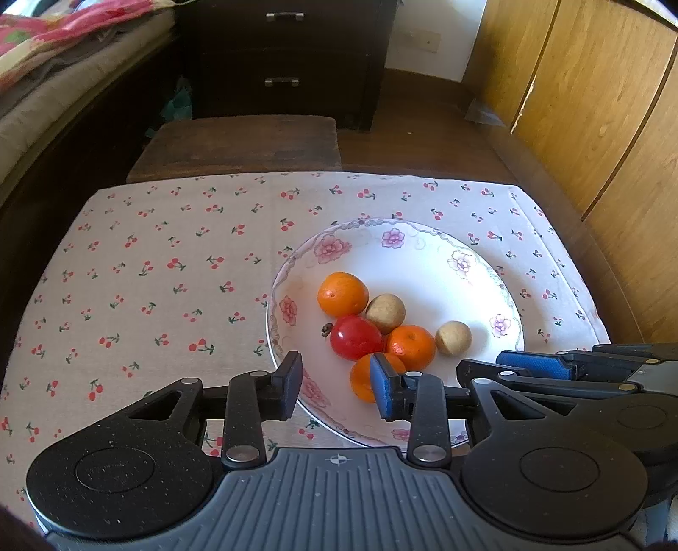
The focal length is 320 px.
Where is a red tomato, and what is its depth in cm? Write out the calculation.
Position in the image: (354, 337)
Edges: (330, 345), (377, 328)
Size in pixels = √((377 - 330)² + (345 - 328)²) = 50 px
True size ≈ 3.2 cm
Depth = focal length × true size / size in pixels = 320 × 3.2 / 50 = 20.5 cm
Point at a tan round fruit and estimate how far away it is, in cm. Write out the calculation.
Position in the image: (384, 310)
Edges: (373, 298), (400, 325)
Size in pixels = √((400 - 373)² + (325 - 298)²) = 38 px
True size ≈ 2.6 cm
Depth = focal length × true size / size in pixels = 320 × 2.6 / 38 = 21.9 cm
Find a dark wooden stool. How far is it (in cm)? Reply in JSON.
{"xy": [255, 142], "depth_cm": 38.4}
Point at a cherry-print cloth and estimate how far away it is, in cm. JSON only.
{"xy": [154, 291], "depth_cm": 23.8}
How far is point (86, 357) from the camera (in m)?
0.19
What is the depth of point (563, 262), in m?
0.31
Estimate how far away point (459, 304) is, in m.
0.25
